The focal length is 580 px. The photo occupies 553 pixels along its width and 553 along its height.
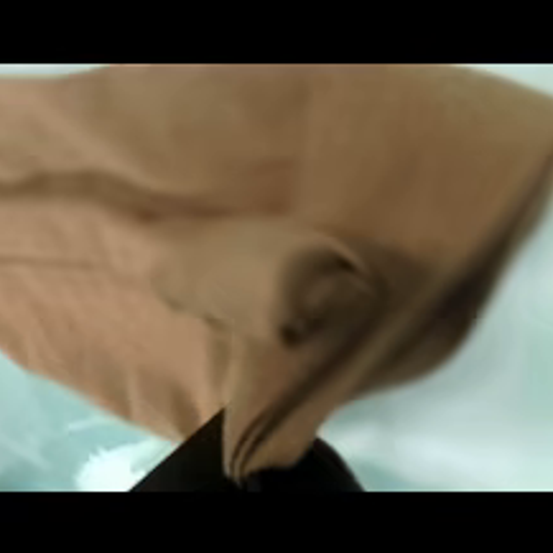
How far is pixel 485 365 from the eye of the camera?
0.18m

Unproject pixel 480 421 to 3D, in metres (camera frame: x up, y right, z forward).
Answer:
(-0.047, 0.066, 0.193)

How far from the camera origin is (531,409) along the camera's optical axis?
179 millimetres

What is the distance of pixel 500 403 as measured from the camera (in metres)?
0.18

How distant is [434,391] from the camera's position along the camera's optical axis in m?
0.20

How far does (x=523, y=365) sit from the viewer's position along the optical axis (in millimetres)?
175

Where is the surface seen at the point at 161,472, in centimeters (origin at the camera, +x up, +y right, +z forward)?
(-4.7, -2.8, 13.7)

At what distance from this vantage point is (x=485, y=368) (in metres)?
0.18

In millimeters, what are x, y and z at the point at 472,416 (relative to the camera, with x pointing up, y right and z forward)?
(-46, 64, 193)

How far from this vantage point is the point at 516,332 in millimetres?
173

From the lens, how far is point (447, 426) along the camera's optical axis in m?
0.20

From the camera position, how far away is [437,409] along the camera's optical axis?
20.1cm

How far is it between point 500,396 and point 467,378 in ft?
0.04
